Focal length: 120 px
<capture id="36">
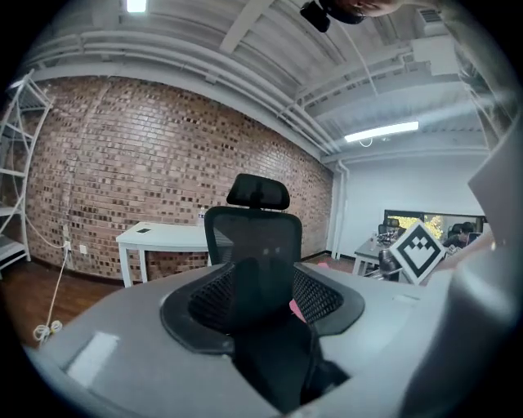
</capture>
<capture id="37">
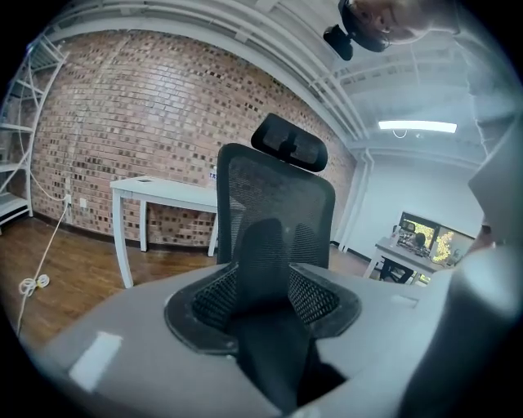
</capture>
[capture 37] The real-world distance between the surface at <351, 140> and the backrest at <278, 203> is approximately two hundred ninety-one centimetres.
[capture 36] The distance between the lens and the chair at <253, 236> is fifty-four centimetres.
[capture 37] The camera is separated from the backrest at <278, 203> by thirty-nine centimetres.
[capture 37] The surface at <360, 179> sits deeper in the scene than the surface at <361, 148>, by fifty-five centimetres.
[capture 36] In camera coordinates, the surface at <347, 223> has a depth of two hundred sixty-four centimetres.
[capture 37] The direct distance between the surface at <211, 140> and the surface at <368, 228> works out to three hundred twenty-seven centimetres.
